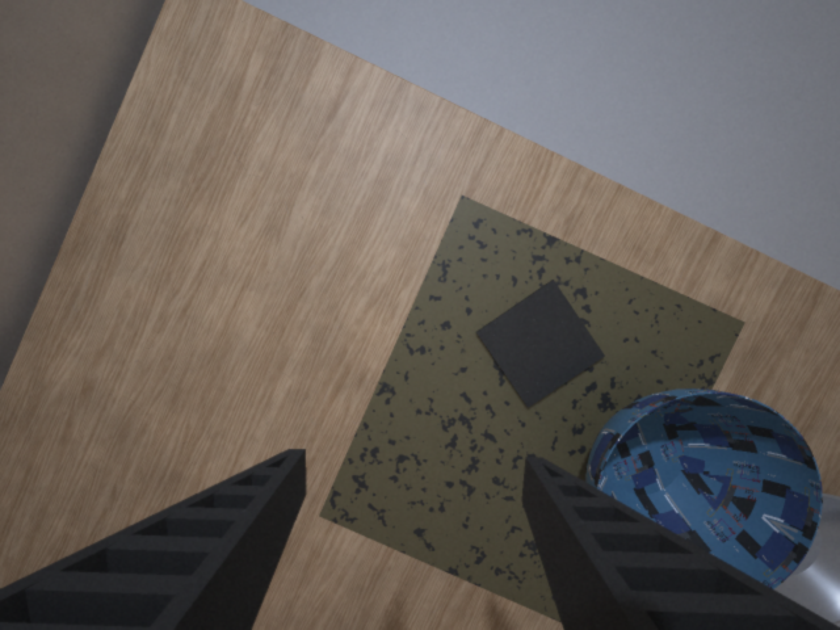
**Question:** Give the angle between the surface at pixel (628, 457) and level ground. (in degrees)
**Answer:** 0

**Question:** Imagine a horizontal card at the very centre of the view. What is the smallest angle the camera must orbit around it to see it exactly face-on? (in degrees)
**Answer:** 3

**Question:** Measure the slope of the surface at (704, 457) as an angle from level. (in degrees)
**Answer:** 49

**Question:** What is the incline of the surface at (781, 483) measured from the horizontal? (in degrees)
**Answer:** 72

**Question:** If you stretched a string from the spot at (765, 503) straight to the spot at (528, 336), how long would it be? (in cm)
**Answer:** 25.0

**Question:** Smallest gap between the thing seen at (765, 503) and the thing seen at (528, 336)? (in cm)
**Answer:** 5.0

